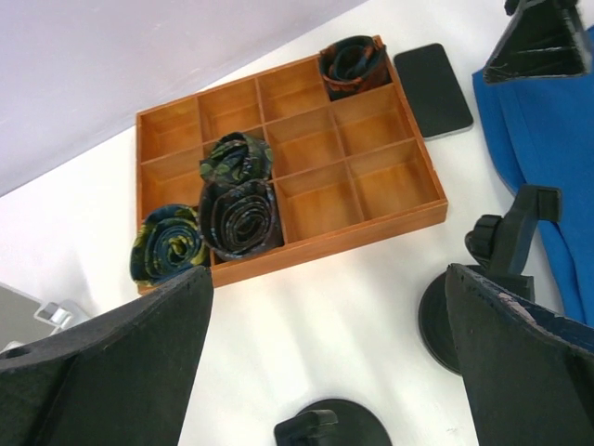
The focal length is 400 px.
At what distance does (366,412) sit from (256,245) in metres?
0.194

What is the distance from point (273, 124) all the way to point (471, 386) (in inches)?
16.99

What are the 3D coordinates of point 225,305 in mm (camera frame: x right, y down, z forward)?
(-80, 95, 470)

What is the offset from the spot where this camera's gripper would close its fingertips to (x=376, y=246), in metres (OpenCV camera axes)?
(0.079, 0.008, 0.301)

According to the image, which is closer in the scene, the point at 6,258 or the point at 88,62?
the point at 88,62

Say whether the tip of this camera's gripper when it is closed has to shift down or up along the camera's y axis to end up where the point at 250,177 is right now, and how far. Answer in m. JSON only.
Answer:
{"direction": "up", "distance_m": 0.069}

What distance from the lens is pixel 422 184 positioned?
1.501 ft

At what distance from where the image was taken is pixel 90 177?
61.1 centimetres

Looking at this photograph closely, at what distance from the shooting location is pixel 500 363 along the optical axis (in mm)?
95

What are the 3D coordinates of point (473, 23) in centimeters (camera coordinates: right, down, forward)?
(24.9, -28.1, 54.2)

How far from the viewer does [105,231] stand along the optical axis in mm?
562

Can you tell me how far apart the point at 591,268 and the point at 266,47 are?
20.80 inches

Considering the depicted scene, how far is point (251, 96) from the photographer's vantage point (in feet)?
1.852

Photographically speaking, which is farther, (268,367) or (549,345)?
(268,367)

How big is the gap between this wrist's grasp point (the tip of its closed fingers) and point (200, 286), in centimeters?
4.5

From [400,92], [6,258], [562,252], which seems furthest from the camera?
[6,258]

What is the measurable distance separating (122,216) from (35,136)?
0.181m

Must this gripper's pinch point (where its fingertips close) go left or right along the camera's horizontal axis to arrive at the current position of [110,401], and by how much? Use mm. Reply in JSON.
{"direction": "left", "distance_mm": 49}

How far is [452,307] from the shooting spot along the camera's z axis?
0.136 metres

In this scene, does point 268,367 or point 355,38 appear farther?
point 355,38

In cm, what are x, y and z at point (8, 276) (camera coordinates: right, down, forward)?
(-38.7, 7.2, 57.4)

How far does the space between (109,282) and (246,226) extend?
201mm

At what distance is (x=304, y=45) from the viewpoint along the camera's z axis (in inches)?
24.00

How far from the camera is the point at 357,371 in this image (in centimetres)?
40.2

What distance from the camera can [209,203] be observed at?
446 millimetres

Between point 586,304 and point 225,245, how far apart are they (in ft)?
1.159

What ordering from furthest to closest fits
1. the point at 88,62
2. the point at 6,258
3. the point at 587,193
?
the point at 6,258 → the point at 88,62 → the point at 587,193
